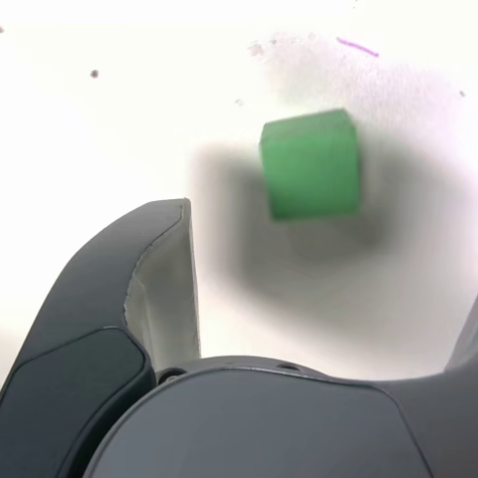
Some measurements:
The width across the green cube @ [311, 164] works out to 0.04 m.
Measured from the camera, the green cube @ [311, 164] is 0.17 m away.
